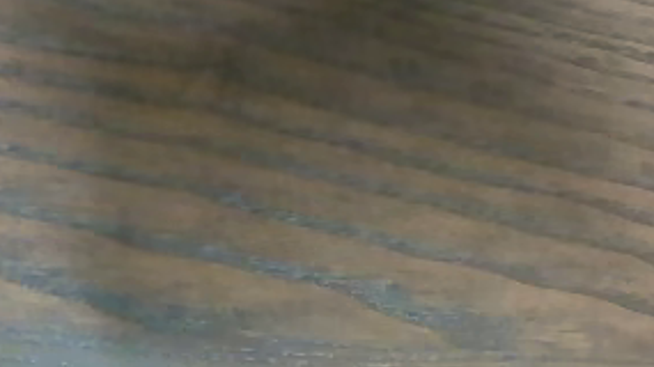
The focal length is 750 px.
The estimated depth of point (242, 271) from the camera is 20.2 centimeters.
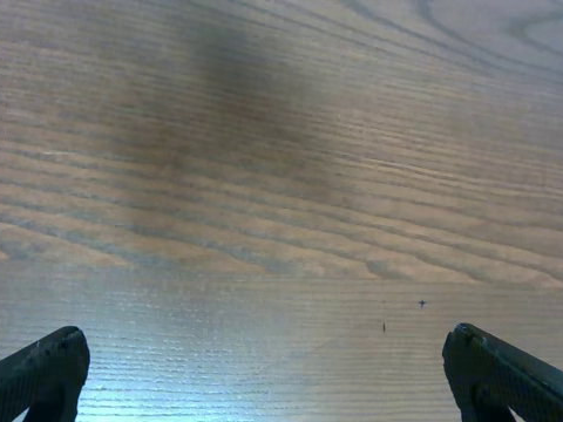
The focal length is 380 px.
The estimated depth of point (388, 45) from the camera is 33.0 centimeters.
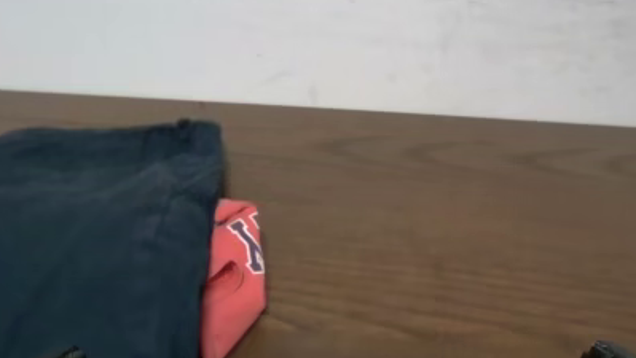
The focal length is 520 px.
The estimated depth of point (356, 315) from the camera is 33.2 centimeters.
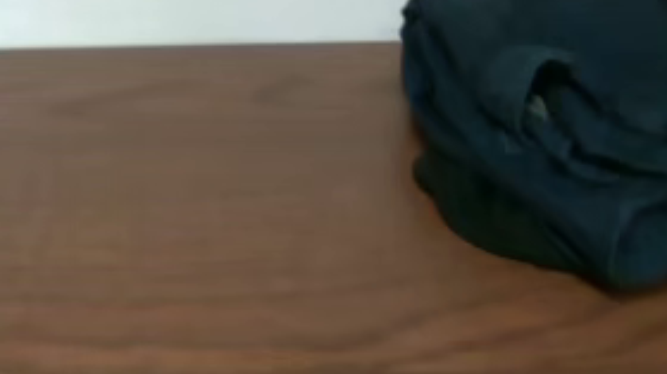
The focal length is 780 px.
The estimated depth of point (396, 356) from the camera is 33.8 centimeters.
